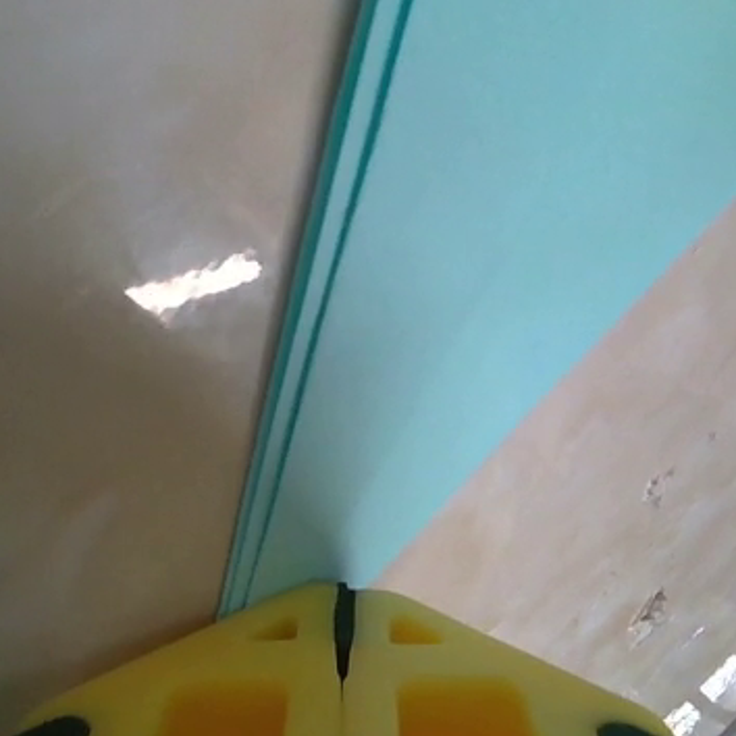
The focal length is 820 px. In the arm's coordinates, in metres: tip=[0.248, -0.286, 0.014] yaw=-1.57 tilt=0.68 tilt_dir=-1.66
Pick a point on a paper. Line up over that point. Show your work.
Paper: at (579, 184)
Going straight down, the gripper lands at: (326, 618)
Gap right in the image ≈ 0.035 m
Gap up in the image ≈ 0.046 m
Image right, in the arm's axes = (cos(yaw), sin(yaw)) = (cos(-1.57), sin(-1.57)) = (0.001, -1.000)
Image up, in the arm's axes = (-sin(yaw), cos(yaw)) = (1.000, 0.001)
Move = gap right * image right + gap up * image up = 0.035 * (0.001, -1.000) + 0.046 * (1.000, 0.001) = (0.046, -0.035) m
Goal = tip + move = (0.248, -0.286) + (0.046, -0.035) = (0.294, -0.321) m
Length of the move = sqrt(0.046^2 + (-0.035)^2) = 0.058 m
Lined up already (within 0.02 m)? 0.058 >= 0.02, so no
